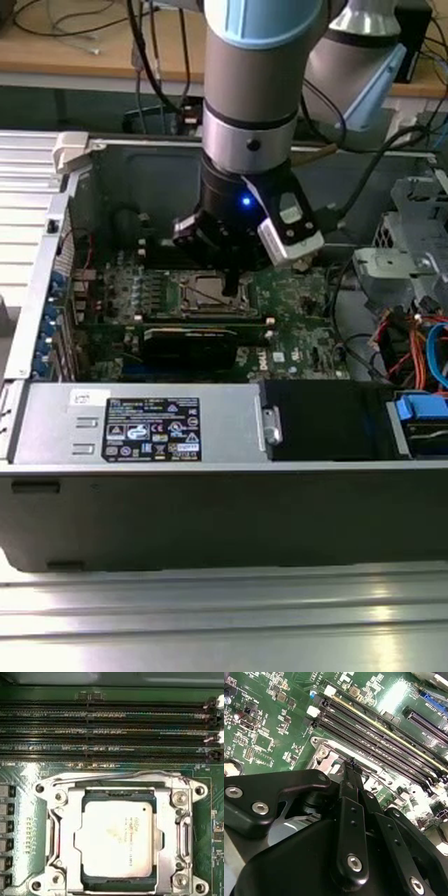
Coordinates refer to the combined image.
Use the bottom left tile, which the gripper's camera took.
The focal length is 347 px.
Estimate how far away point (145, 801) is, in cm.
19.8
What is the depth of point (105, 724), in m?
0.206
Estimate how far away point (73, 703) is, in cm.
20.8
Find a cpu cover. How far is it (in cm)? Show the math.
Pixel: (179, 835)
Edges: (112, 774), (115, 895)
Apparent size = sqrt((115 - 112)^2 + (895 - 774)^2) = 121 px
Real size ≈ 6.9 cm
Distance = focal length * real size / apparent size = 347 * 6.9 / 121 = 19.8 cm
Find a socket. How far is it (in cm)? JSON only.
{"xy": [118, 835], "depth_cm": 19.4}
